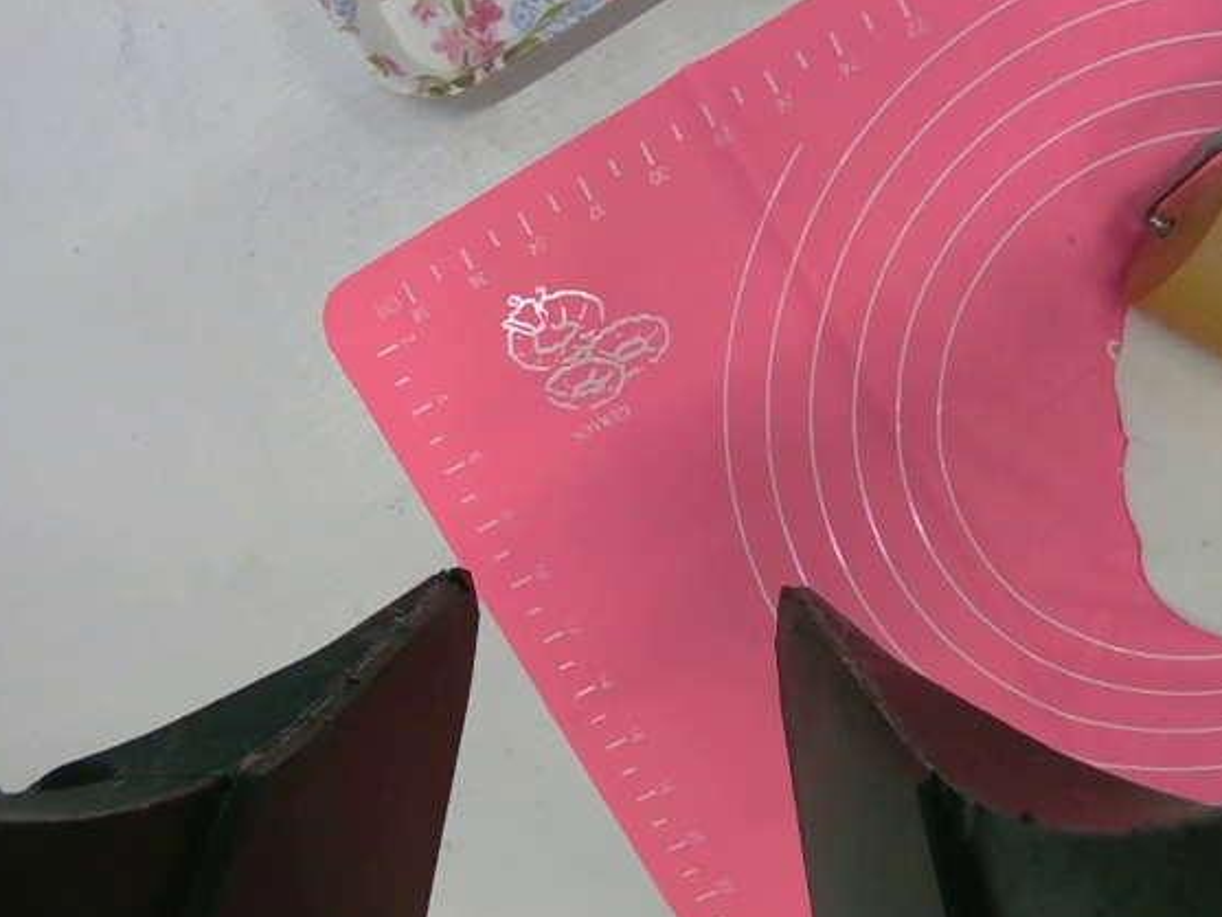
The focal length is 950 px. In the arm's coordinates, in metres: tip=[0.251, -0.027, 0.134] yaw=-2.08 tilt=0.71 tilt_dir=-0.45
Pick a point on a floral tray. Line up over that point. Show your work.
Floral tray: pixel (442, 14)
Going straight down, the gripper lands at: (664, 478)
Error right in the image: about -0.060 m
Error up in the image: about 0.126 m
Image right, in the arm's axes = (cos(yaw), sin(yaw)) = (cos(-2.08), sin(-2.08)) = (-0.487, -0.873)
Image up, in the arm's axes = (-sin(yaw), cos(yaw)) = (0.873, -0.487)
Move = error right * image right + error up * image up = -0.060 * (-0.487, -0.873) + 0.126 * (0.873, -0.487) = (0.139, -0.009) m
New position = tip + move = (0.251, -0.027) + (0.139, -0.009) = (0.390, -0.036) m
Length of the move = sqrt(0.139^2 + (-0.009)^2) = 0.139 m
Lined up before moving (within 0.02 m)? 0.139 >= 0.02, so no
